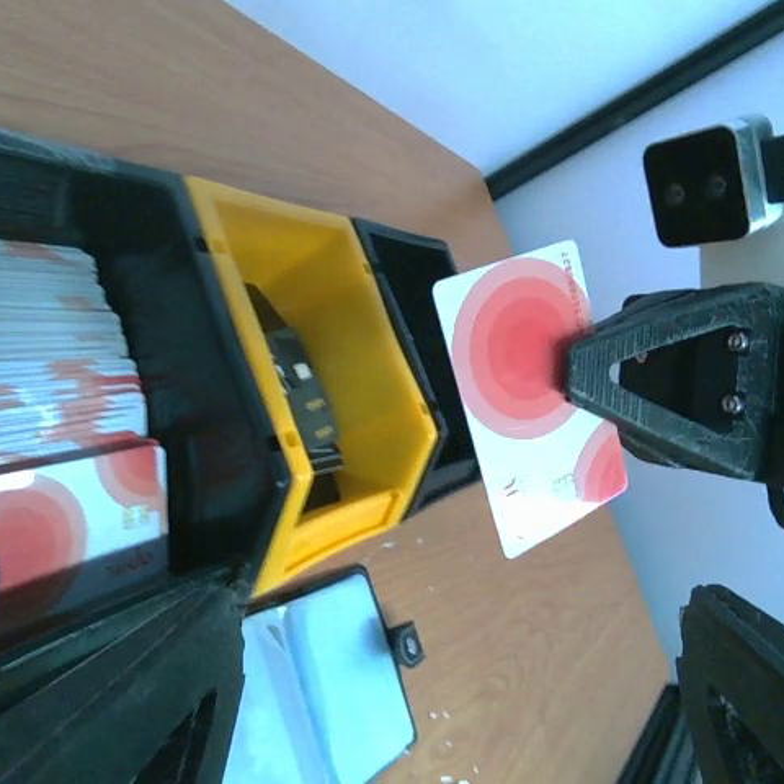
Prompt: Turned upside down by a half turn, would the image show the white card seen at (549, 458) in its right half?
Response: no

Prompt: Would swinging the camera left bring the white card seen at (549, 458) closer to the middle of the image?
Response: no

